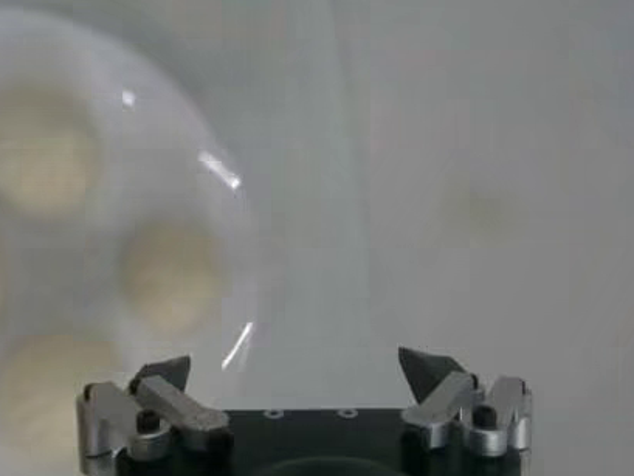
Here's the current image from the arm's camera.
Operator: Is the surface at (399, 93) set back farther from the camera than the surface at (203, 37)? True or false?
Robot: True
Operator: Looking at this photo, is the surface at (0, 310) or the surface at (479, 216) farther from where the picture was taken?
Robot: The surface at (479, 216)
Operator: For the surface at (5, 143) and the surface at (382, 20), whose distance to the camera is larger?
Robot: The surface at (382, 20)
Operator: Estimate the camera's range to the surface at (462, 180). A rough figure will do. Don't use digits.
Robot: Twenty inches
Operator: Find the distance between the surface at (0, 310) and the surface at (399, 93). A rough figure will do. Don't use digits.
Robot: Fifteen inches
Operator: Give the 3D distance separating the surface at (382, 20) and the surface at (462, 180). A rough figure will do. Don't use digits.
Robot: Six inches
